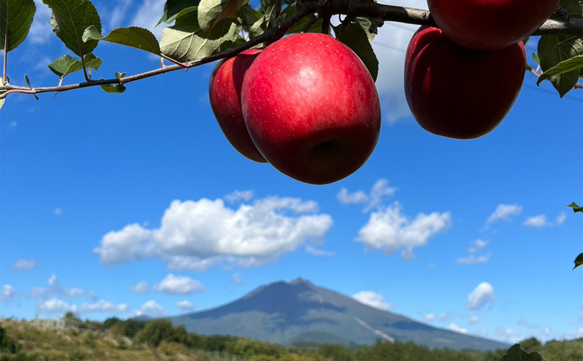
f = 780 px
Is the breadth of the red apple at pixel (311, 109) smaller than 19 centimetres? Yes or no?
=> yes
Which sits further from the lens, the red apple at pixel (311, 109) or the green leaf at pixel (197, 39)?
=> The green leaf is further away.
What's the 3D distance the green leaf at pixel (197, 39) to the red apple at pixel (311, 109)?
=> roughly 13 centimetres
